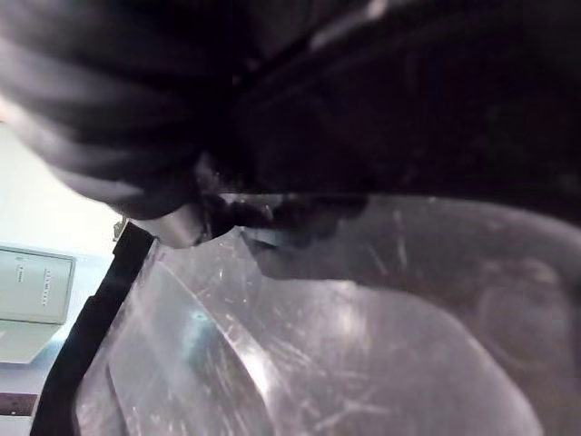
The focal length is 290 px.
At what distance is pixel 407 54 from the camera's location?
0.074 m

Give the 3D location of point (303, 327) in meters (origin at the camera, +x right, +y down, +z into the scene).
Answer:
(0.010, 0.035, 0.105)

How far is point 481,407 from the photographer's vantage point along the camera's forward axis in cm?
7.0

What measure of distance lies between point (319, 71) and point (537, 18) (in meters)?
0.044

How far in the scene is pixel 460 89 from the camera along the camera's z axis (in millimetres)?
67

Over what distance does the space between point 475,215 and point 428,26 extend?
0.161 feet

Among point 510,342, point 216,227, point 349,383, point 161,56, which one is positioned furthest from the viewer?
point 216,227

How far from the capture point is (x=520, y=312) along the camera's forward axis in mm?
66

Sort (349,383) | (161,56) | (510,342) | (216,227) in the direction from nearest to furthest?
(161,56) → (510,342) → (349,383) → (216,227)

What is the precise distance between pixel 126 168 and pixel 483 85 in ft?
0.279

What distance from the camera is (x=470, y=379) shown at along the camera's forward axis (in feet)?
0.234

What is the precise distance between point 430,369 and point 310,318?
0.040 m

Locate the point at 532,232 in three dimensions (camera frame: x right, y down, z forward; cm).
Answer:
(5.9, 0.0, 6.6)

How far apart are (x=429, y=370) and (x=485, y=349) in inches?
0.57

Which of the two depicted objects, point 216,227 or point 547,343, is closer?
point 547,343

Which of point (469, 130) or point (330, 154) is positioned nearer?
point (469, 130)

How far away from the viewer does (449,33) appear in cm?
6.9

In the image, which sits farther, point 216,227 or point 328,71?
point 216,227

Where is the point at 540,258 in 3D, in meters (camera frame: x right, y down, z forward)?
(0.059, 0.006, 0.064)

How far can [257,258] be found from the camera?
0.424ft

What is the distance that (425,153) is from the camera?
81mm

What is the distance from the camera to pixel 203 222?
0.368ft

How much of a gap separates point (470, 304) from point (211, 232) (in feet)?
0.300
